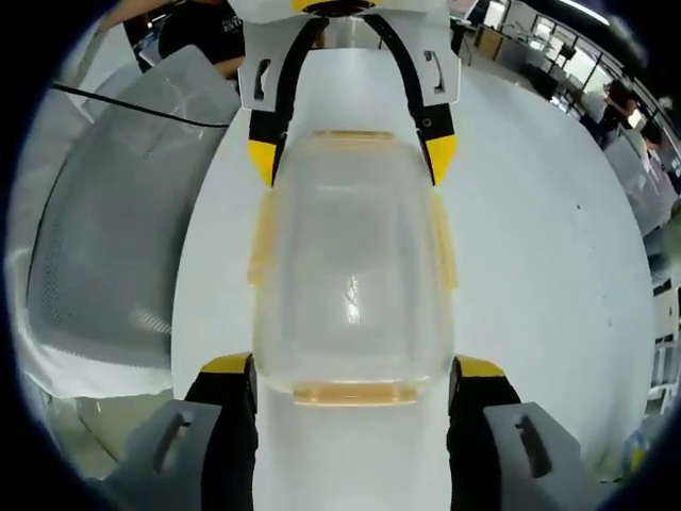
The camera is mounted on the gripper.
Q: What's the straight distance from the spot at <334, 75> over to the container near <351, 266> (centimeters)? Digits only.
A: 39.3
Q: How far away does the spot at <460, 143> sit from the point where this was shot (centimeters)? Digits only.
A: 25.9
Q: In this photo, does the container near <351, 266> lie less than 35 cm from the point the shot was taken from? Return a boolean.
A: True
